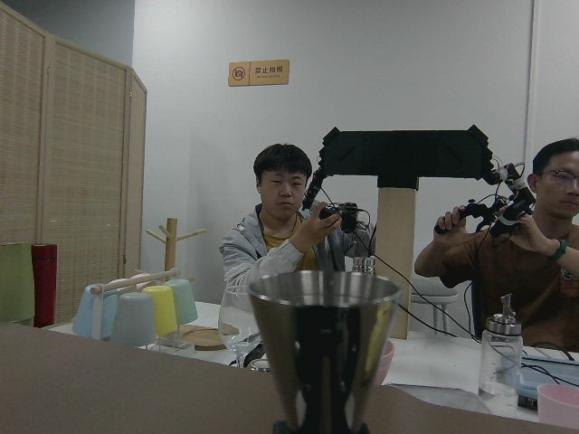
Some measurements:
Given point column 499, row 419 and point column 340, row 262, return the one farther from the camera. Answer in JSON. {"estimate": "point column 340, row 262"}
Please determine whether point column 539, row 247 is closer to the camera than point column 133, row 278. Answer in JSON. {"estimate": false}
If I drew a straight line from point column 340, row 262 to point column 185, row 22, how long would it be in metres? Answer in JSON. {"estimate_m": 2.07}
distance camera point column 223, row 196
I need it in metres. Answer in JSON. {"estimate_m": 2.67}
